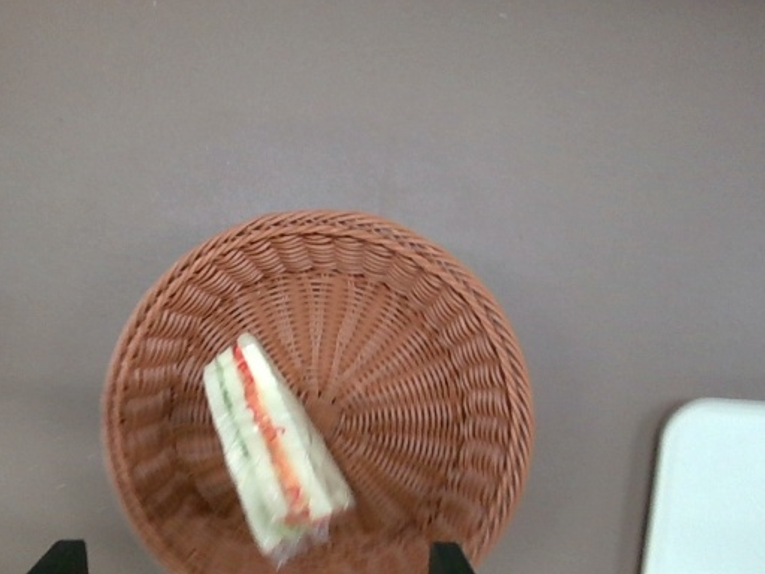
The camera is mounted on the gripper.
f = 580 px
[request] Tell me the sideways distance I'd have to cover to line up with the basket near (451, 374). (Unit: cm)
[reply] 12.2cm right
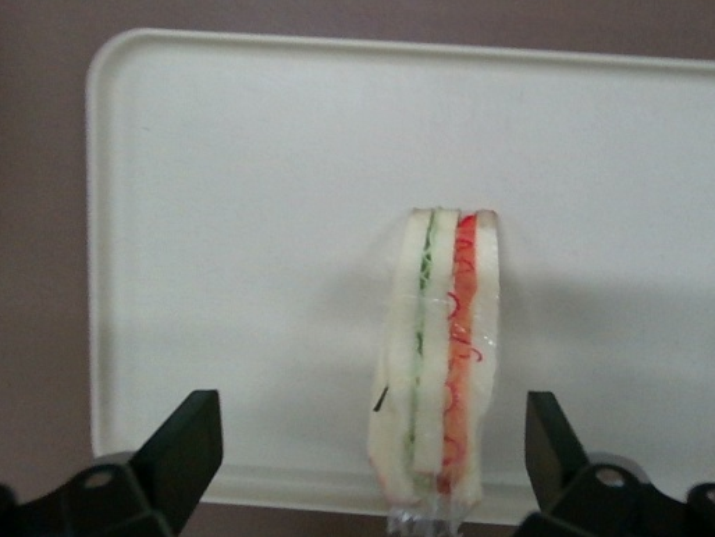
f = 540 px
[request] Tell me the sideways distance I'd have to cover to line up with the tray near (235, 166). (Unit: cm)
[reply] 8.8cm left
